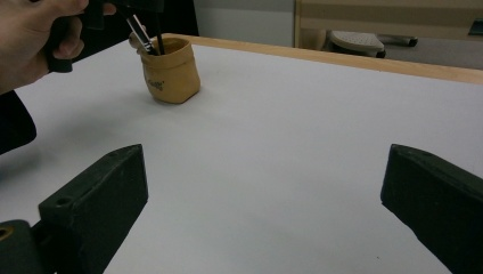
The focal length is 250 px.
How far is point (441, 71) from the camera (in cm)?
40.6
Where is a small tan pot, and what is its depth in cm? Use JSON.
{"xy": [171, 77], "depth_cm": 34.7}
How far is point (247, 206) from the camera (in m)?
0.226
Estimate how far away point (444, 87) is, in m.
0.335
